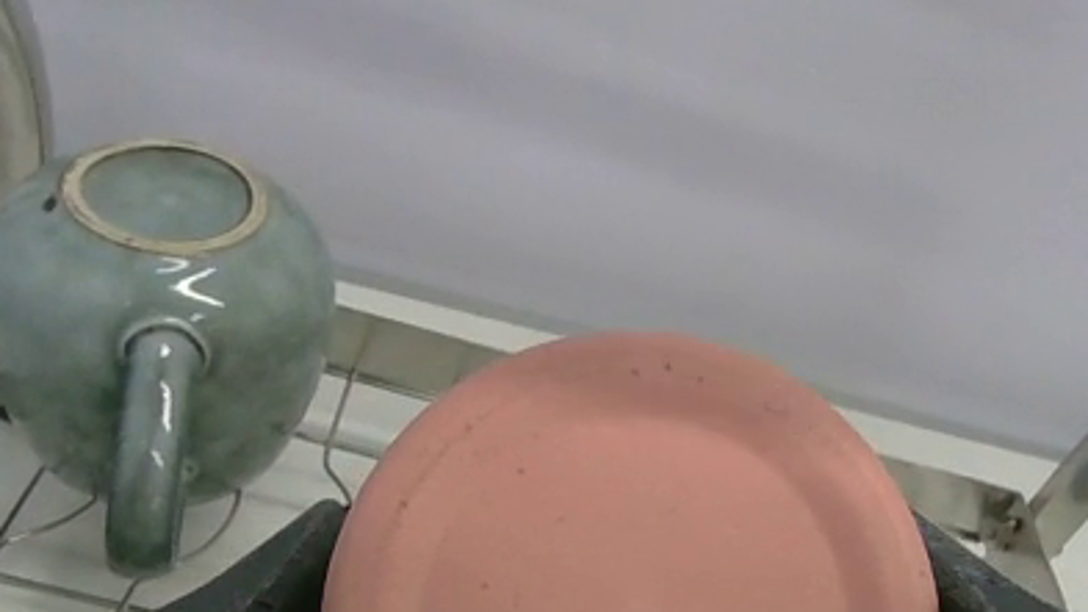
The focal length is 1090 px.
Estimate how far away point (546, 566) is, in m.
0.105
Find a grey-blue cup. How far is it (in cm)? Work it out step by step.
Position in the image: (150, 278)
Edges: (54, 165), (265, 470)
Span in the image = √((265 - 54)² + (470 - 165)²) = 371 px
True span ≈ 10.3 cm
Depth = focal length · true span / span in the image = 1090 · 10.3 / 371 = 30.3 cm
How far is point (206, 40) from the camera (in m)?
0.464
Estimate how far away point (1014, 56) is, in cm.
47.7
